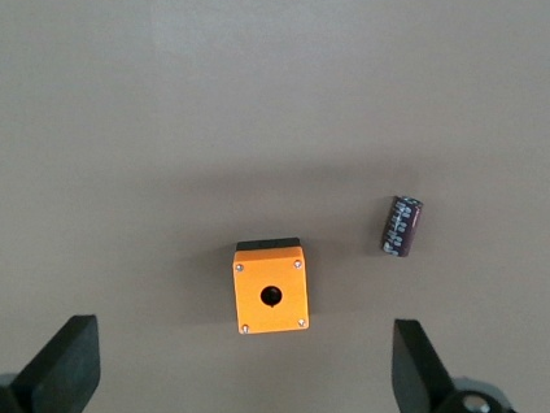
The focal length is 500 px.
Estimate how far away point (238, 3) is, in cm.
52.3
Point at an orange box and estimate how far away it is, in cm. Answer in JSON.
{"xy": [269, 286], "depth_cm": 51.6}
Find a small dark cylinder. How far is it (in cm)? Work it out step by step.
Position in the image: (402, 224)
Edge pixels: (392, 255), (409, 198)
Apparent size = sqrt((409 - 392)^2 + (255 - 198)^2) = 59 px
Real size: about 6.5 cm
Distance = focal length * real size / apparent size = 500 * 6.5 / 59 = 55.1 cm
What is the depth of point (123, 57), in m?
0.53
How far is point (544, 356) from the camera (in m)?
0.60
